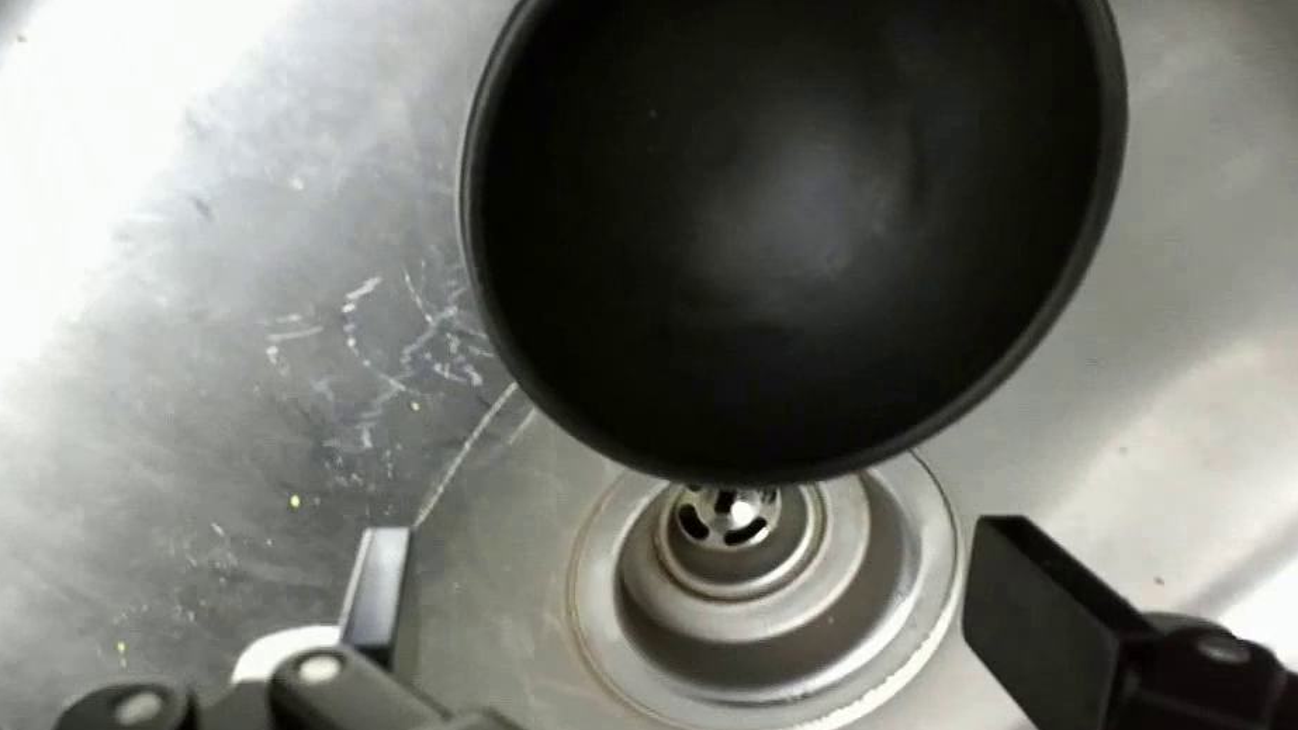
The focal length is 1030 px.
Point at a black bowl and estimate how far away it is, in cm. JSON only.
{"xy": [799, 191], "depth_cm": 23.3}
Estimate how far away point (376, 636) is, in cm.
12.3
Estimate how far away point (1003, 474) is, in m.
0.289
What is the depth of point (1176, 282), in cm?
26.2
